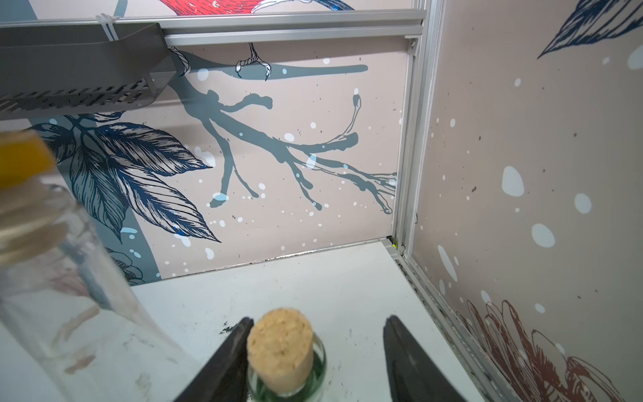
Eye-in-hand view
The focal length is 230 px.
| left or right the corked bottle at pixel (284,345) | left |
